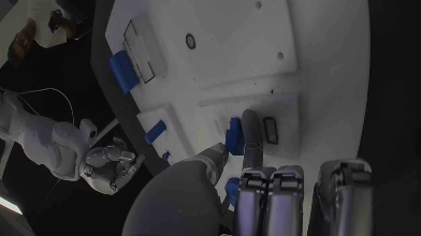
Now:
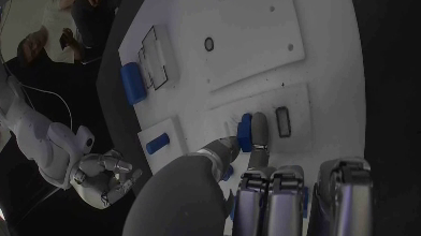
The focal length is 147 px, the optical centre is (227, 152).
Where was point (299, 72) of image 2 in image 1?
[290, 80]
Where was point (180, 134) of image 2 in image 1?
[176, 122]
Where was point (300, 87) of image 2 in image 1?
[289, 100]
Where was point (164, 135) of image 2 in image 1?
[161, 123]
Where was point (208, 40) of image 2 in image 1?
[189, 37]
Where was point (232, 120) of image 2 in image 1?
[222, 120]
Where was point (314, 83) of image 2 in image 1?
[307, 94]
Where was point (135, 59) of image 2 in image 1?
[122, 48]
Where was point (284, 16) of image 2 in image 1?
[273, 16]
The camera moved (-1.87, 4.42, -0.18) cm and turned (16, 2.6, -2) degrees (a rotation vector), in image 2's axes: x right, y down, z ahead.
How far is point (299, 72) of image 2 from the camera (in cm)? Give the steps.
Match in image 1: (290, 80)
Lens distortion: too large to triangulate
Depth ≈ 11.3 cm
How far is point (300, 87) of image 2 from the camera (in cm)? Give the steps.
Match in image 1: (289, 100)
Lens distortion: too large to triangulate
Depth ≈ 11.2 cm
